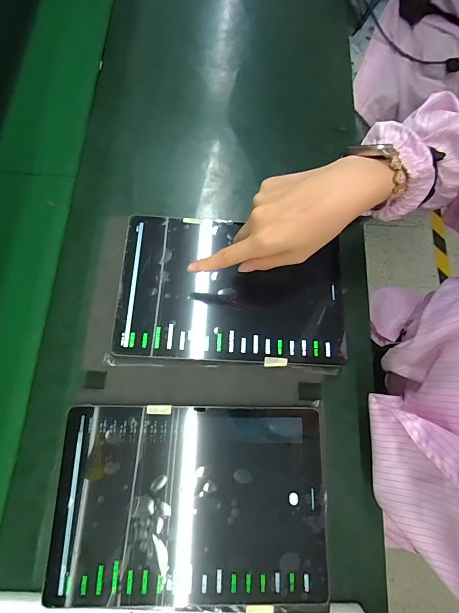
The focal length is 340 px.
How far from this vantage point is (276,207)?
28.5cm

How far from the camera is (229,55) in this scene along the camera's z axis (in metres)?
0.54

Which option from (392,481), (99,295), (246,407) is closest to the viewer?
(392,481)

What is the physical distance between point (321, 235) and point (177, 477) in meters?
0.26

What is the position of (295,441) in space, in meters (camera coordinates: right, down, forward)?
(0.066, 0.134, 0.353)

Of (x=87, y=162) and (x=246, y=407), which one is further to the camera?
(x=87, y=162)

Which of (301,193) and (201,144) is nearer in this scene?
(301,193)

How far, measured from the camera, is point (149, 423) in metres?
0.35

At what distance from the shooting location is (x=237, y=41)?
557 millimetres

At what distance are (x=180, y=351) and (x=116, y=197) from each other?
233 millimetres

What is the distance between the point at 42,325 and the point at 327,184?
14.12 inches

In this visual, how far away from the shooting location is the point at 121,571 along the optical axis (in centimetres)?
32.3

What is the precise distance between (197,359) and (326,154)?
0.35 meters

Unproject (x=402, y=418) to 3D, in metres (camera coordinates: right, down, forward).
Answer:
(0.142, 0.092, 0.288)

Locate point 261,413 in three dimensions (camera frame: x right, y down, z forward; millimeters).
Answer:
(32, 109, 360)

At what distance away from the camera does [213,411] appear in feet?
1.17

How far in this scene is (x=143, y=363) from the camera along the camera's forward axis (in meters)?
0.37

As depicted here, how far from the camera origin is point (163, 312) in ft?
1.26

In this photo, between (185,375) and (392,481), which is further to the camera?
(185,375)

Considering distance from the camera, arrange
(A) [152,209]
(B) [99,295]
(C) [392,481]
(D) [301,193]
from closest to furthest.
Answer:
(D) [301,193]
(C) [392,481]
(B) [99,295]
(A) [152,209]

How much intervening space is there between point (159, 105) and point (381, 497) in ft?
1.89

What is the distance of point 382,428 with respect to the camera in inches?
12.55
